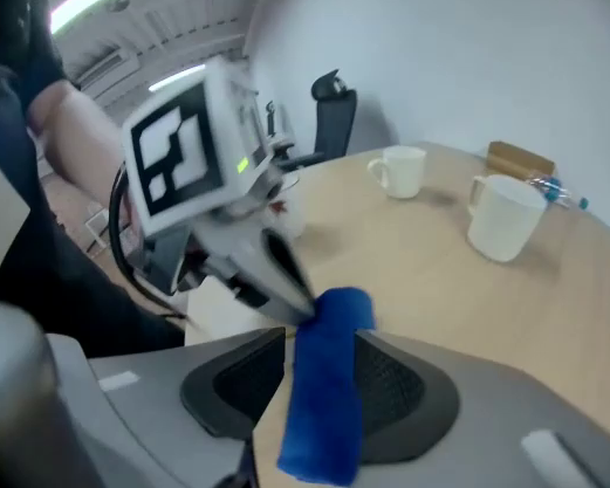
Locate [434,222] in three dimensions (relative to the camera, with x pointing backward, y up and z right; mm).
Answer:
(-255, 37, 222)

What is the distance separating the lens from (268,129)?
2.612 meters

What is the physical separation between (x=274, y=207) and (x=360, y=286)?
0.518 ft

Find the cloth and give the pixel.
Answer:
[324,406]

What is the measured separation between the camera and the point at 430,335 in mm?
139

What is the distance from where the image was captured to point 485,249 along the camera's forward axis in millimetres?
175

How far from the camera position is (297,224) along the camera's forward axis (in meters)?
0.291

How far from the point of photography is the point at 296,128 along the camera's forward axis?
6.911 ft

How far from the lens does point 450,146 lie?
583mm

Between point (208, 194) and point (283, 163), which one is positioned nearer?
point (208, 194)

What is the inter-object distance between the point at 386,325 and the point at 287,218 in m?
0.199

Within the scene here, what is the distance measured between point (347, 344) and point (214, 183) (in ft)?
0.454

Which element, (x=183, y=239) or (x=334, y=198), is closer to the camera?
(x=183, y=239)

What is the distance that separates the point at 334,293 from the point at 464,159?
27.74 inches

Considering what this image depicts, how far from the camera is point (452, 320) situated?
140 mm

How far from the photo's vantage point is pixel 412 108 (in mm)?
665

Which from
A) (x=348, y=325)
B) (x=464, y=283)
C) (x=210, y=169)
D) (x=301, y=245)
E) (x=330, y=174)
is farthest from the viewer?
(x=330, y=174)

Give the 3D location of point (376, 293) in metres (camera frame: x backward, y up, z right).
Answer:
(-0.193, -0.059, 0.084)
